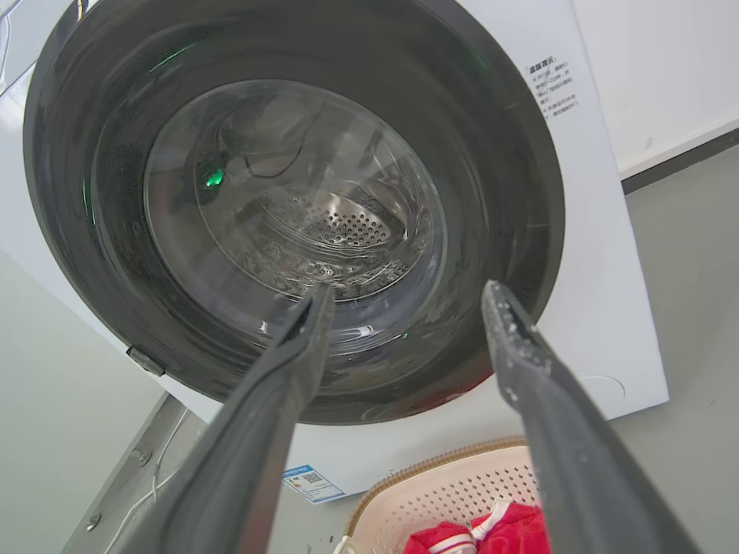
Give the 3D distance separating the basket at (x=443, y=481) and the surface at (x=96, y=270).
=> Straight-line distance, the basket at (x=443, y=481) to the surface at (x=96, y=270): 18.9 inches.
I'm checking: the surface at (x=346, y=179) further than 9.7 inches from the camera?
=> Yes
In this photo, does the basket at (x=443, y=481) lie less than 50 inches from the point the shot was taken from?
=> Yes
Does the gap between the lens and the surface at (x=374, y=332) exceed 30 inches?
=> No
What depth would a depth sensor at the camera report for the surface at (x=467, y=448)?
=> By my estimate, the surface at (x=467, y=448) is 18.7 inches from the camera.
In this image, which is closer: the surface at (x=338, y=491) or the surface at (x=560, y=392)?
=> Of the surface at (x=560, y=392) and the surface at (x=338, y=491), the one nearer the lens is the surface at (x=560, y=392).
